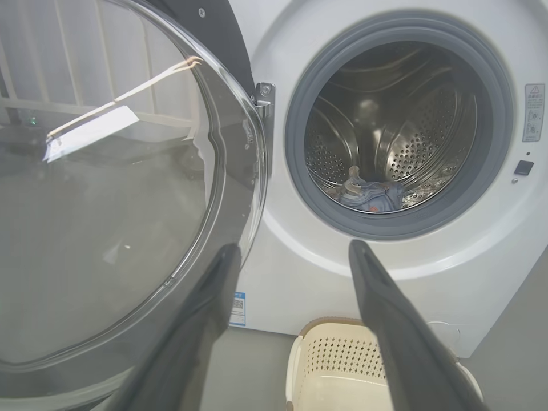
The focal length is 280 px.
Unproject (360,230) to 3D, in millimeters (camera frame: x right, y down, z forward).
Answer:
(154, 44, 477)

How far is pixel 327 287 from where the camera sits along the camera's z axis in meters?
0.54

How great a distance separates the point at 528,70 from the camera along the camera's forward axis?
0.31 metres

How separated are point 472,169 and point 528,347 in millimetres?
600

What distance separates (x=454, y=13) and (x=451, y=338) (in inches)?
22.70

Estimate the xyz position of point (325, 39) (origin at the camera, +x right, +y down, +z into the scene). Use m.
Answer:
(0.067, -0.212, 0.355)

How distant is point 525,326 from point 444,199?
598 mm

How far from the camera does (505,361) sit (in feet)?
1.93

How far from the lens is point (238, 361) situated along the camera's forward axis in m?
0.57

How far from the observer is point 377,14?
1.077ft

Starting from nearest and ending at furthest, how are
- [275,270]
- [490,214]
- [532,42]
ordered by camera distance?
1. [532,42]
2. [490,214]
3. [275,270]

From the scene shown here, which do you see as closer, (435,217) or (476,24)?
(476,24)

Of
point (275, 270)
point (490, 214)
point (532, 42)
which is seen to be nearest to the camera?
point (532, 42)

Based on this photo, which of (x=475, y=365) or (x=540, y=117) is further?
(x=475, y=365)

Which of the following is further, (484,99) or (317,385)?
(317,385)

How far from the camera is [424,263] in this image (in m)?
0.48

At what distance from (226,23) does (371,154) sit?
0.54 metres

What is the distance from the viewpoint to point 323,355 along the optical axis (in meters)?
0.55

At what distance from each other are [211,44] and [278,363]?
0.58 metres

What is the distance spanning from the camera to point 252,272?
56.1 centimetres

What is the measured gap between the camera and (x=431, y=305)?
1.630 feet

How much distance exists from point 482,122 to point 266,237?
39.0cm

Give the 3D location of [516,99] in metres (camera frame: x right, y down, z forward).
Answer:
(0.320, -0.143, 0.332)
